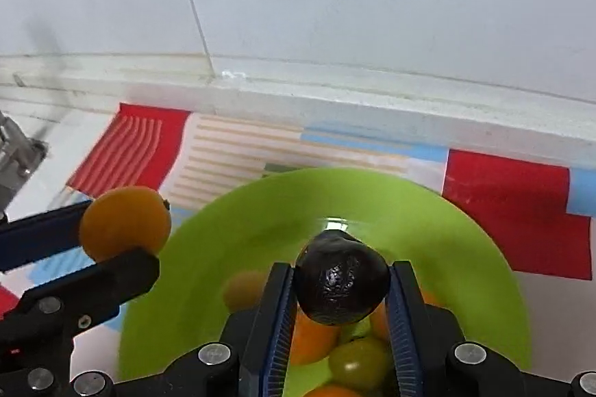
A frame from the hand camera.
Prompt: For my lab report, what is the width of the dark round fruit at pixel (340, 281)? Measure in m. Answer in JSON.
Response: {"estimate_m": 0.024}

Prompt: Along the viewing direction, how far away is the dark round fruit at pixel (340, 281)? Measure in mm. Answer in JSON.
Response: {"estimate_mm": 102}

